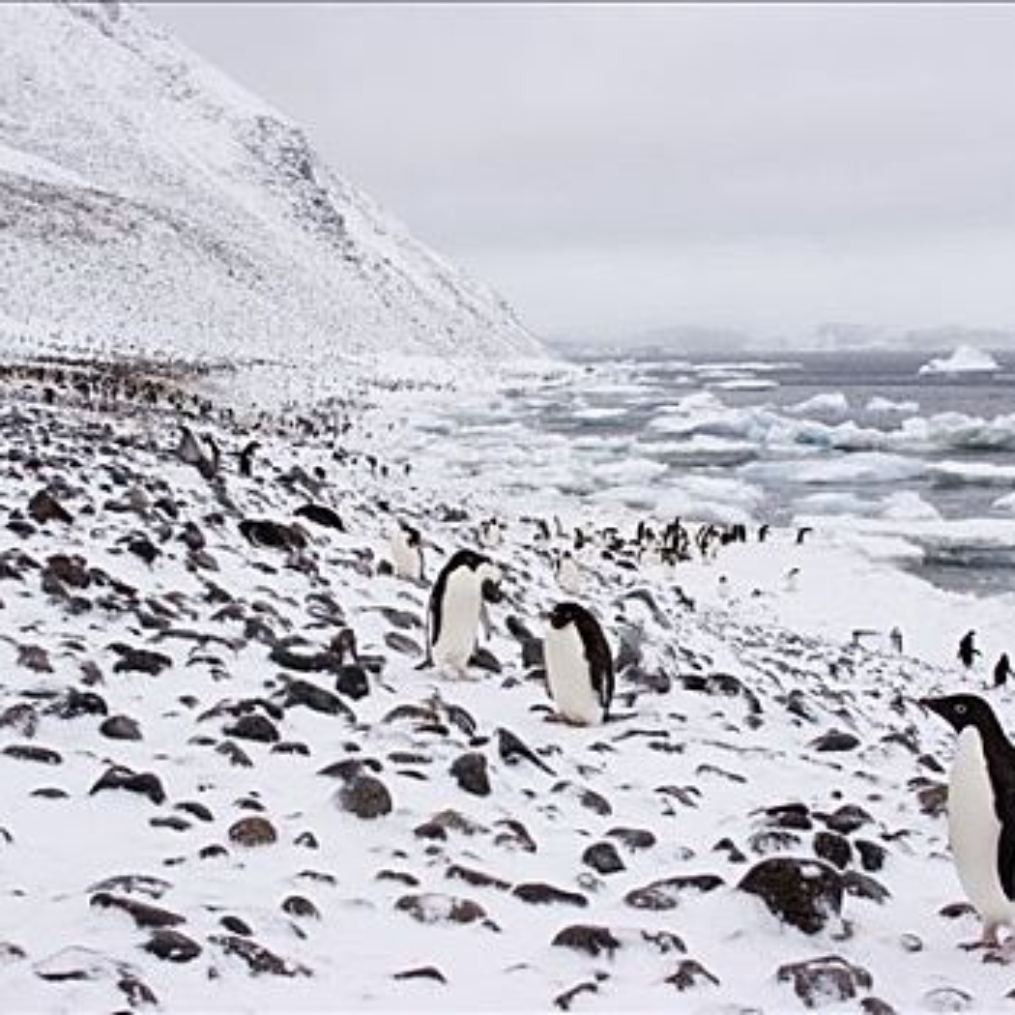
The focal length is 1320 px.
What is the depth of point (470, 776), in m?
5.82
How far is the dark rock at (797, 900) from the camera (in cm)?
463.7
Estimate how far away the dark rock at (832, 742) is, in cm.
816.8
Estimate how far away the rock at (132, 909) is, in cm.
399.4
